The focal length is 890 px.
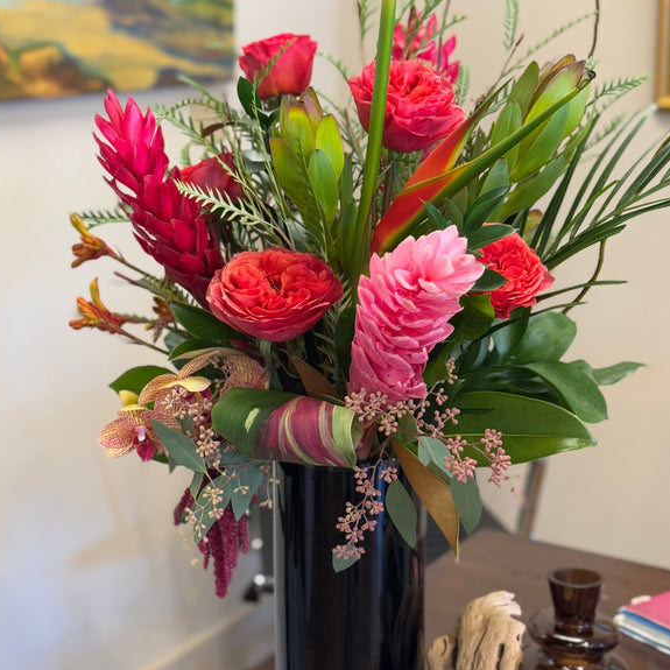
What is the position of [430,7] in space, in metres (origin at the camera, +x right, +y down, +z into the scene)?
(0.07, -0.26, 0.70)

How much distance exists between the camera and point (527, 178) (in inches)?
25.6

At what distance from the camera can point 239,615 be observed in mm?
2128

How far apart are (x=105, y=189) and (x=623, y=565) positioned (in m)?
1.13

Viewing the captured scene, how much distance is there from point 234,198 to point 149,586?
1.39 meters

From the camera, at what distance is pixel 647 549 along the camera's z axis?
6.82 feet

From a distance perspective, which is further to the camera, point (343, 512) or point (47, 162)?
point (47, 162)

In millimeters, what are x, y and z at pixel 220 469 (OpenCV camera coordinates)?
(-86, 101, 669)

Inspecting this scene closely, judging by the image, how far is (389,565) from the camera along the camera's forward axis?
2.34ft

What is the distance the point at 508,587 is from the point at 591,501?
111 centimetres

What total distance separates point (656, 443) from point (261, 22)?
132cm

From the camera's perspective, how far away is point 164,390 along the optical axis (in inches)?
25.7

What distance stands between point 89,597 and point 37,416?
0.40 metres

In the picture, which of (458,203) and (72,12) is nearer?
(458,203)

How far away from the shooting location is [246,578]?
214cm

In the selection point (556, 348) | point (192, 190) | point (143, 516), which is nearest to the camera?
point (192, 190)

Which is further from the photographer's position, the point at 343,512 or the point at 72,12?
the point at 72,12

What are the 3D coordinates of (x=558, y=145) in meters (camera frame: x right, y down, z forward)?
(0.16, -0.13, 0.62)

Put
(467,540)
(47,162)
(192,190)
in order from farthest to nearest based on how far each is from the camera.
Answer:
(47,162) → (467,540) → (192,190)

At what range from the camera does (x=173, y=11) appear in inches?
67.7

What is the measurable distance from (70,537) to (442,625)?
2.99ft

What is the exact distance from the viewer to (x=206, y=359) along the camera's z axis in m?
0.66

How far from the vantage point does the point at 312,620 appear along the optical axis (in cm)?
71
